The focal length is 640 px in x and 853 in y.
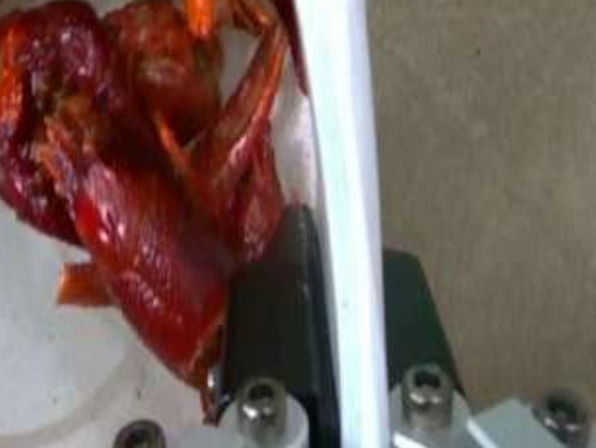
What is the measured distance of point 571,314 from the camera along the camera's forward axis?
26.77 inches

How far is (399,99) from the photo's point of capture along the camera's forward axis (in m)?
0.748

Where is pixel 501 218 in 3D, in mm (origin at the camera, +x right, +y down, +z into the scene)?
(222, -5, 705)

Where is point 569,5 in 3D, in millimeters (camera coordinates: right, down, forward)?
(277, -168, 654)

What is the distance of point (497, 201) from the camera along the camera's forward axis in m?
0.705

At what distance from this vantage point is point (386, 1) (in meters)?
0.756

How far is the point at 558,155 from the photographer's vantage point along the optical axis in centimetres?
67.1

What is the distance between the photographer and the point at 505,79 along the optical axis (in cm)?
69.1

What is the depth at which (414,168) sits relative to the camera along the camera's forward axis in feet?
2.479

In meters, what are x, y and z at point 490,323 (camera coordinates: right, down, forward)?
(0.215, 0.084, 0.727)

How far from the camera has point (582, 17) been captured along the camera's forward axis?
2.128 feet

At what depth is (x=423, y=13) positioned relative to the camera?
0.736 meters
